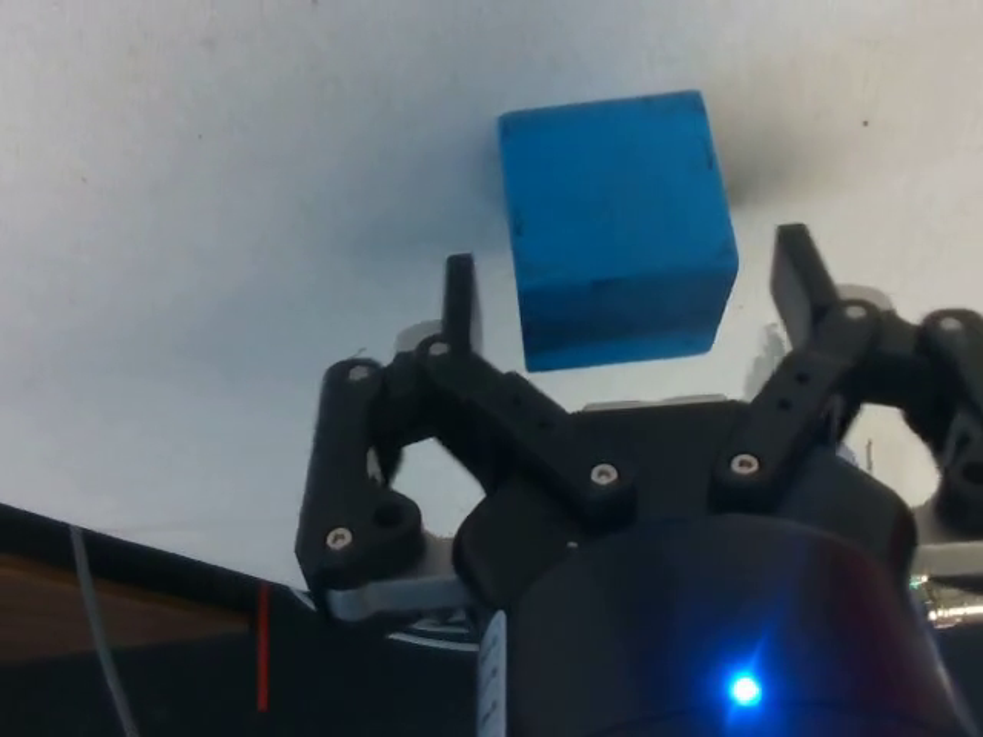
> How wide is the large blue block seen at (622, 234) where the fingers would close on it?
About 1.9 inches, judging by the image.
